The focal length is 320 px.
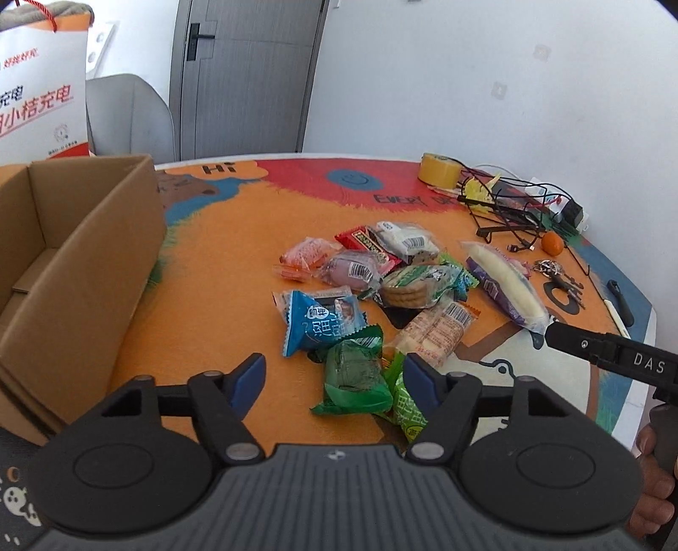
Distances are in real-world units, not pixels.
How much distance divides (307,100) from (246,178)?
1684mm

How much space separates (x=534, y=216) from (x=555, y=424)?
2.006ft

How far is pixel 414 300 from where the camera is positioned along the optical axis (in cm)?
24.1

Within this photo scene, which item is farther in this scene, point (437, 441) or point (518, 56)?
point (518, 56)

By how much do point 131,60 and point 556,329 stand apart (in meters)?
1.964

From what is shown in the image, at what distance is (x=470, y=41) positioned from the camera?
0.736 metres

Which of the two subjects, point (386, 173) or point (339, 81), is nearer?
point (386, 173)

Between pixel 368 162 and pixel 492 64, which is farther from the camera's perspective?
pixel 492 64

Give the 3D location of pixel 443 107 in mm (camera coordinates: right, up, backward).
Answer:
(379, 619, -931)

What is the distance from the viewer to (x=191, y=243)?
289 mm

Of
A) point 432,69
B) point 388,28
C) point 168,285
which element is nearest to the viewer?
point 168,285

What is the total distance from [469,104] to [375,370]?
3.292ft

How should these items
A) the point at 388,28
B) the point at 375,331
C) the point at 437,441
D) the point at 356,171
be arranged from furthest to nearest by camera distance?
the point at 388,28 → the point at 356,171 → the point at 375,331 → the point at 437,441

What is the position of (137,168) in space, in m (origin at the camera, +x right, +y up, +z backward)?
(-0.139, 0.081, -0.179)

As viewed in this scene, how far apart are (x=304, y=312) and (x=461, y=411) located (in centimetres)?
14.3

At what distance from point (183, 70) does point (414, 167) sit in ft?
4.970

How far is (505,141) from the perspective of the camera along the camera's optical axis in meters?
0.764

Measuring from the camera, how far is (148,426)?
6.1cm

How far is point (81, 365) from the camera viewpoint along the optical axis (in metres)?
0.116

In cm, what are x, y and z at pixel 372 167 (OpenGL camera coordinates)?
(7.0, 22.2, -56.7)

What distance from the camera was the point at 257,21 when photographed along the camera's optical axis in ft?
4.204

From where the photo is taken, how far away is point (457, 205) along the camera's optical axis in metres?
0.504

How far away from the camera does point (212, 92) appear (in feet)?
4.798
